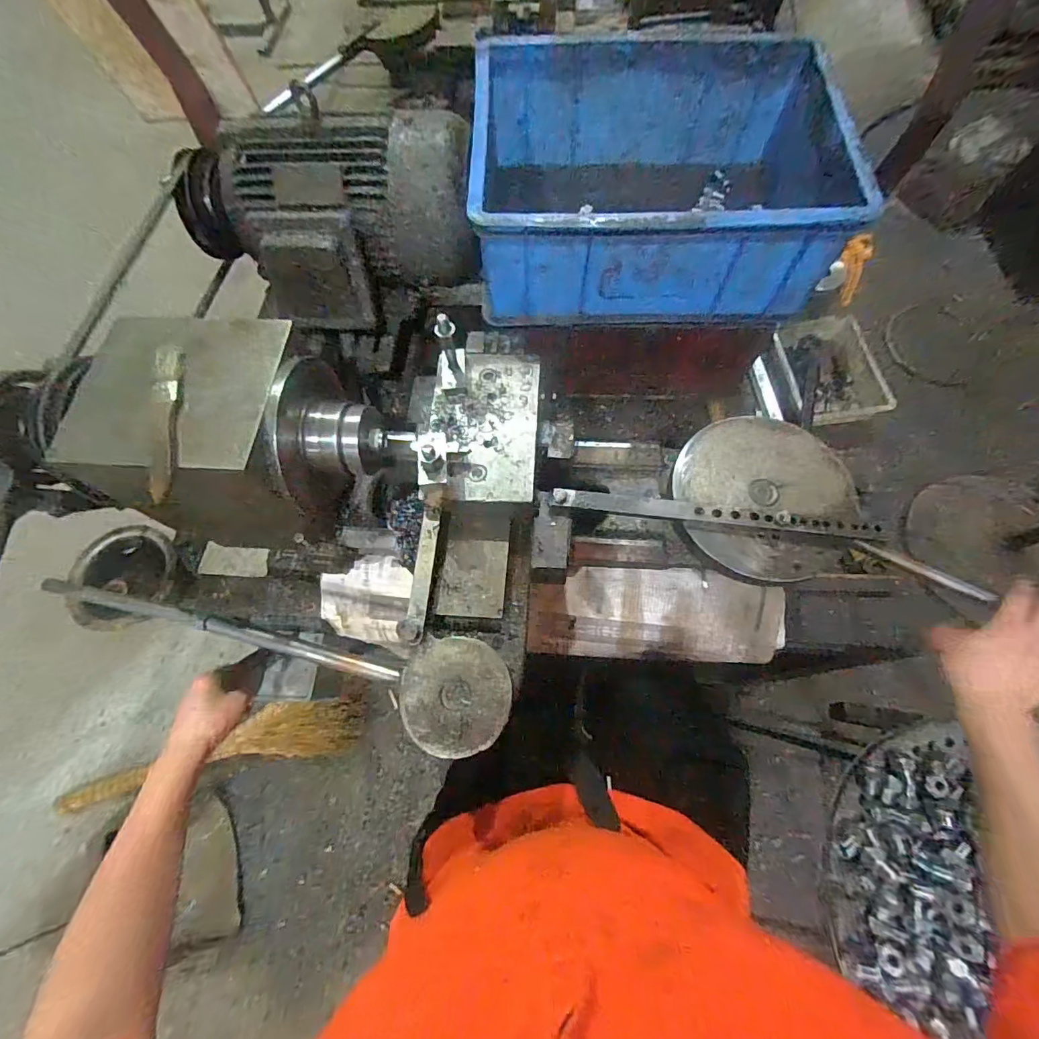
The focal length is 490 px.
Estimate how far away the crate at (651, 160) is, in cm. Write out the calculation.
Edges: (467, 191), (881, 191)
Real span ≈ 50.2 cm
Span in pixels = 881 - 467 = 414 px
Distance from the camera = focal length · real span / span in pixels = 490 · 50.2 / 414 = 59.4 cm
